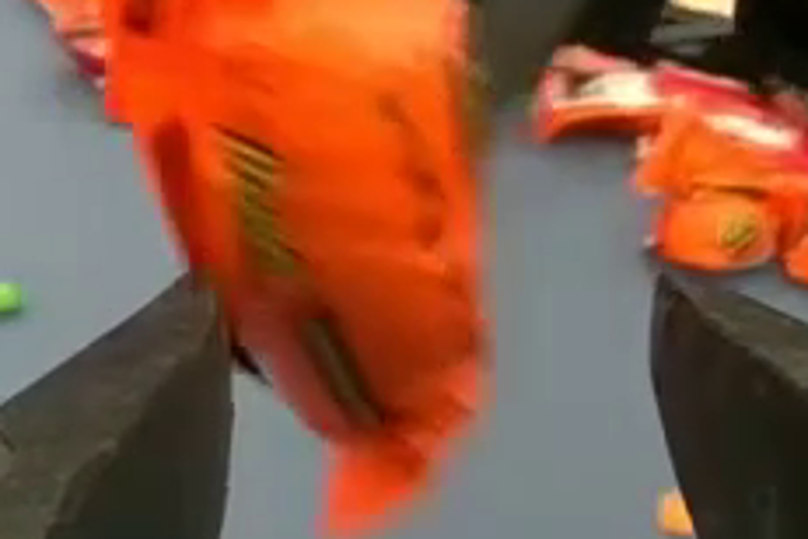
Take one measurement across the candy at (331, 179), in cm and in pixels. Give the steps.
Actual size ≈ 2.9 cm
Endpoints: (167, 213), (479, 149)
Size in pixels = √((479 − 167)² + (213 − 149)²) = 318 px
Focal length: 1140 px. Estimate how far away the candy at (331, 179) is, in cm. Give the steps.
Depth = focal length × actual size ÷ size in pixels = 1140 × 2.9 ÷ 318 = 10.4 cm
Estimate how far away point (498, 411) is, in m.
0.376
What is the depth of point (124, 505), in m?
0.072
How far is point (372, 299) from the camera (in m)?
0.102
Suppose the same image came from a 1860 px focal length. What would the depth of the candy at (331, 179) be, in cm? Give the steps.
Depth = focal length × actual size ÷ size in pixels = 1860 × 2.9 ÷ 318 = 17.0 cm
